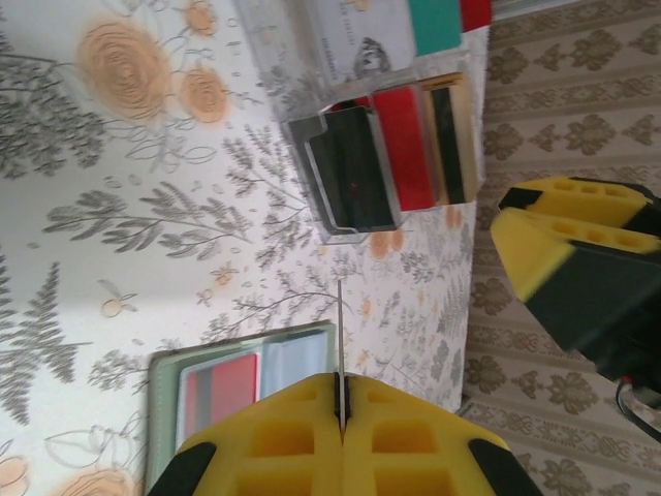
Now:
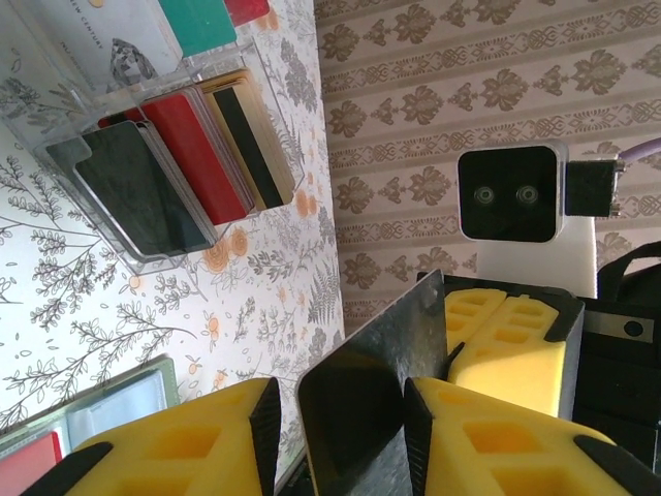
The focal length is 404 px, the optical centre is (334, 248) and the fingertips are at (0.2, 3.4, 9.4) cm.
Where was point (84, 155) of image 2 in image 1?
[318, 131]
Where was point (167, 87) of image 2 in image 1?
[395, 81]
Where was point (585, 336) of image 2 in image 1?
out of view
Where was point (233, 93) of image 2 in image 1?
[448, 92]
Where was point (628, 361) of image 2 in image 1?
out of view
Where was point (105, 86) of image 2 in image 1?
[346, 76]
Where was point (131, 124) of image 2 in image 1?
[363, 109]
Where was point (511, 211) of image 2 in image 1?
out of view
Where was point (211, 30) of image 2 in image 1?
[443, 35]
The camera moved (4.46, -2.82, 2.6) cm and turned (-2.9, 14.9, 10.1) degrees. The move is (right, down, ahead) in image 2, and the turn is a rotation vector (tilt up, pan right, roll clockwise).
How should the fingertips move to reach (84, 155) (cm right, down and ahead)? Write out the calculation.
Match in image 1: (318, 131)
Lens distortion: small
Without the rotation = (318, 131) rotated by (2.9, -14.9, -10.1) degrees = (184, 116)
Parallax in x = 184 - 84 = 100 px
Pixels from centre = 184 - 334 = -150 px
Depth = (focal length * move right - pixels from centre * move ahead) / parallax = (404 * 4.46 - (-150) * 2.6) / 100 = (1801.84 - (-390)) / 100 = 2191.84 / 100 = 21.9 cm
Right of the camera ~ -13.7 cm
Down from the camera ~ -5.1 cm
Offset = (right, down, depth) - fingertips = (-13.7, -5.1, 21.9) - (0.2, 3.4, 9.4) = (-13.9, -8.5, 12.5) cm
Between the fingers? no
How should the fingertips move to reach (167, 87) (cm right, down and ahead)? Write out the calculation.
Match in image 1: (395, 81)
Lens distortion: small
Without the rotation = (395, 81) rotated by (2.9, -14.9, -10.1) degrees = (257, 57)
Parallax in x = 257 - 167 = 90 px
Pixels from centre = 257 - 334 = -77 px
Depth = (focal length * move right - pixels from centre * move ahead) / parallax = (404 * 4.46 - (-77) * 2.6) / 90 = (1801.84 - (-200.2)) / 90 = 2002.04 / 90 = 22.2 cm
Right of the camera ~ -9.2 cm
Down from the camera ~ -9.0 cm
Offset = (right, down, depth) - fingertips = (-9.2, -9.0, 22.2) - (0.2, 3.4, 9.4) = (-9.4, -12.4, 12.8) cm
Between the fingers? no
